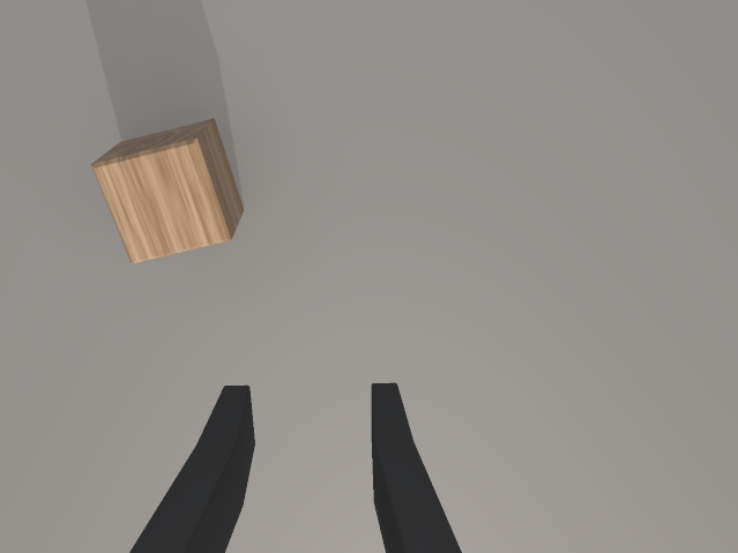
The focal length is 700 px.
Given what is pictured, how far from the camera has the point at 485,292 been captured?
0.244m

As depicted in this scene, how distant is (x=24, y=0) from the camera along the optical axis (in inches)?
7.95

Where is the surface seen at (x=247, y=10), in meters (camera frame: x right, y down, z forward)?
(-0.035, -0.078, 0.205)

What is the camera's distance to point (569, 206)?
0.232 meters

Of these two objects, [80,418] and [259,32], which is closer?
[259,32]

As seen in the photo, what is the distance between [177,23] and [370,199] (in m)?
0.078

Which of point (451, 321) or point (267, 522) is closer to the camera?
point (451, 321)

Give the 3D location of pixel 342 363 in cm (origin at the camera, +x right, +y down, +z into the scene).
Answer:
(-1.0, 3.1, 25.3)

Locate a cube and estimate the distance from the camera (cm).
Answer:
(170, 191), 19.4 cm

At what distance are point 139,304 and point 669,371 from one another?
192 mm

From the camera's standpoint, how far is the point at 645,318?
0.819 feet

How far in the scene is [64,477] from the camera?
269mm

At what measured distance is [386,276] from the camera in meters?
0.240

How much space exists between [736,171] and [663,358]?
71 millimetres

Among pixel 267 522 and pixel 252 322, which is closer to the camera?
pixel 252 322

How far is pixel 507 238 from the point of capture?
0.236m

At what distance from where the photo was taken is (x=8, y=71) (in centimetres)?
20.9

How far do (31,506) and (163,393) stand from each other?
7.6 centimetres
